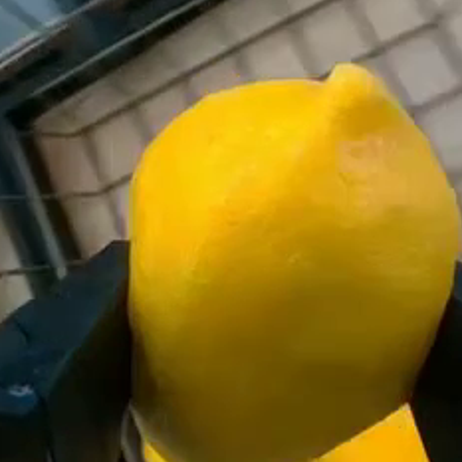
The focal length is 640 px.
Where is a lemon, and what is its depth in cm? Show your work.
Pixel: (290, 268)
Endpoints: (127, 284), (453, 284)
Size in pixels = 453 − 127 = 326 px
Actual size ≈ 4.2 cm
Distance = focal length × actual size / size in pixels = 640 × 4.2 / 326 = 8.2 cm
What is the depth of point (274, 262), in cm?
7.5
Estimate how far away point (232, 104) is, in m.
0.08
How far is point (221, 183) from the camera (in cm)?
7.6
